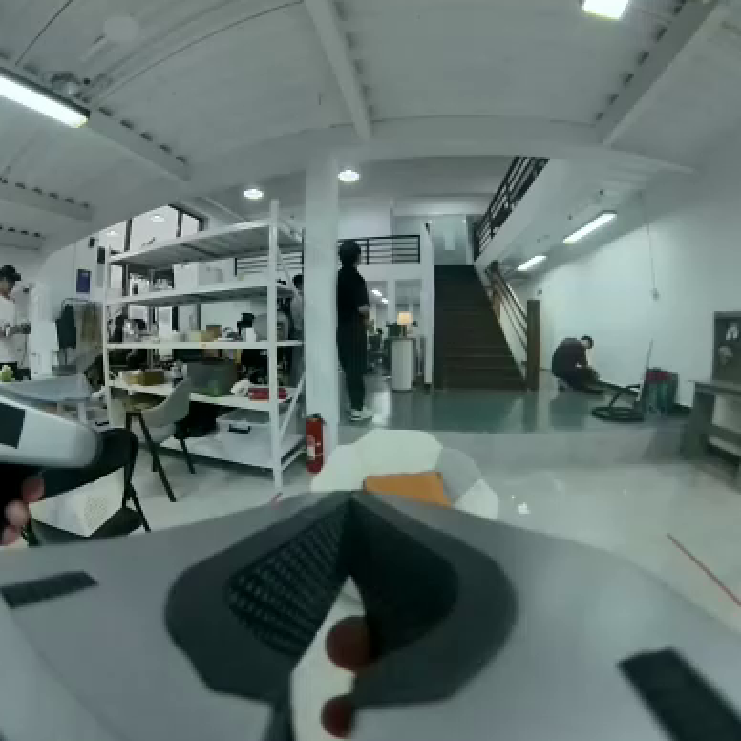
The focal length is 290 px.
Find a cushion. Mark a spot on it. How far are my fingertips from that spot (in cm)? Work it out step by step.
Where the fingertips would meet: pixel (337, 482), depth ≈ 10.7 cm
Cushion: pixel (407, 486), depth ≈ 119.7 cm
Ahead = object depth - fingertip depth = 119.7 - 10.7 = 109.0 cm
Right of the fingertips ≈ 24.1 cm
Down from the fingertips ≈ 56.4 cm
Straight-line distance = √(ahead² + right² + down²) = √(109.0² + 24.1² + 56.4²) = 125.1 cm
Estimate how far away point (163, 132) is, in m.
1.883
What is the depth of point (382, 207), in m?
7.636
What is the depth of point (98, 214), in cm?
286.5
